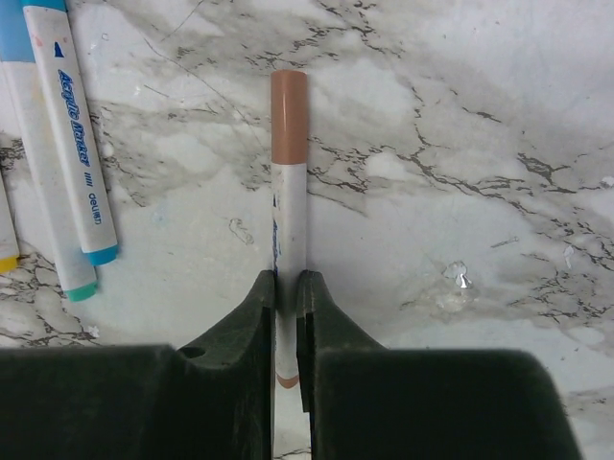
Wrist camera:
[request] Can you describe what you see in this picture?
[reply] A black gripper is positioned around a white marker with a brown cap on a marbled surface, with more markers lying at the left.
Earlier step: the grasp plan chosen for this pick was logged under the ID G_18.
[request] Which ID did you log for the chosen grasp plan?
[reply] The grasp plan was logged under the ID G_18.
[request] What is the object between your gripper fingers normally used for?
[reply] It is normally used for drawing, writing or colouring.
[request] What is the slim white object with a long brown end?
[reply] It is a marker pen.
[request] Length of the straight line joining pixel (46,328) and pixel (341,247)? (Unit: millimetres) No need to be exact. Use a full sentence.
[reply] A string stretched from pixel (46,328) to pixel (341,247) would measure 143 millimetres.
